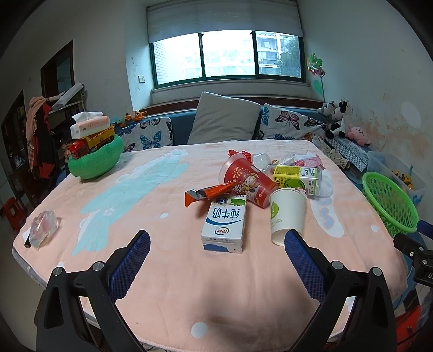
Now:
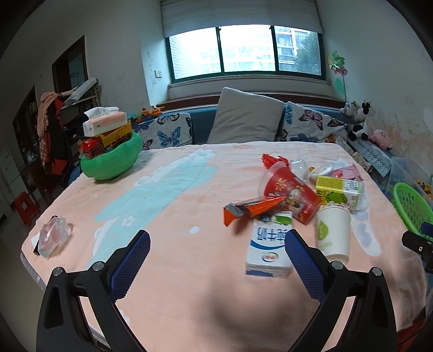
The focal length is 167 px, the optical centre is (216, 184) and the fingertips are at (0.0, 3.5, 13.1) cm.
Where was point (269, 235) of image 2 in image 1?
[223, 214]
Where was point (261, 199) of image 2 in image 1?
[219, 185]
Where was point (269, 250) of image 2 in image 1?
[221, 226]
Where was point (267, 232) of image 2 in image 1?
[221, 212]
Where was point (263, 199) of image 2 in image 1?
[219, 185]
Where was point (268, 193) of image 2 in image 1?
[228, 181]
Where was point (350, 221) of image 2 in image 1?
[307, 203]
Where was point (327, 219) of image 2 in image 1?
[278, 200]
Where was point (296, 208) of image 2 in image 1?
[252, 193]
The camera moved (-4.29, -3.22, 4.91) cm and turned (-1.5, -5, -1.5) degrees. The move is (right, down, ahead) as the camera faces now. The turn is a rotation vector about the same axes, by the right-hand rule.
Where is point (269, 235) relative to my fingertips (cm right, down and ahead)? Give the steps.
Match in image 1: (223, 214)
Lens distortion: too large to triangulate
Depth: about 23.1 cm
Right of the camera: about 7.9 cm
Down from the camera: about 7.6 cm
Offset = (right, down, depth) - fingertips = (7.9, 7.6, 23.1) - (0.0, 3.5, 13.1) = (7.9, 4.1, 10.0) cm
Is that point where the fingertips would close? no
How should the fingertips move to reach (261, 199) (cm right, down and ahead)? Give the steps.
Match in image 1: (219, 185)
Lens distortion: too large to triangulate
Depth: about 26.4 cm
Right of the camera: about 7.4 cm
Down from the camera: about 2.5 cm
Offset = (right, down, depth) - fingertips = (7.4, 2.5, 26.4) - (0.0, 3.5, 13.1) = (7.4, -1.0, 13.3) cm
Is that point where the fingertips would close? no
